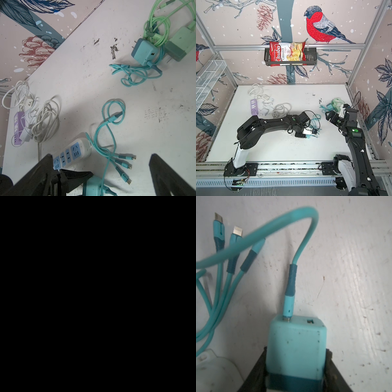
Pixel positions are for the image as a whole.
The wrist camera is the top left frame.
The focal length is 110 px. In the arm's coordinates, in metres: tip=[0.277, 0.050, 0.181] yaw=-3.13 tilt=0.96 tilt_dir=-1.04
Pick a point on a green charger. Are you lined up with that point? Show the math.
Green charger: pixel (183, 44)
Going straight down, the gripper lands at: (148, 145)
Error right in the picture ~ 0.092 m
Error up in the picture ~ 0.166 m
Picture right, in the arm's axes = (cos(yaw), sin(yaw)) = (cos(-3.13), sin(-3.13)) = (-1.000, -0.012)
Picture up, in the arm's axes = (-sin(yaw), cos(yaw)) = (0.012, -1.000)
Move = error right * picture right + error up * picture up = 0.092 * (-1.000, -0.012) + 0.166 * (0.012, -1.000) = (-0.090, -0.167) m
Goal = tip + move = (0.277, 0.050) + (-0.090, -0.167) = (0.187, -0.117) m
Length of the move = sqrt((-0.090)**2 + (-0.167)**2) = 0.190 m
Lined up (within 0.02 m)? 0.190 >= 0.02, so no
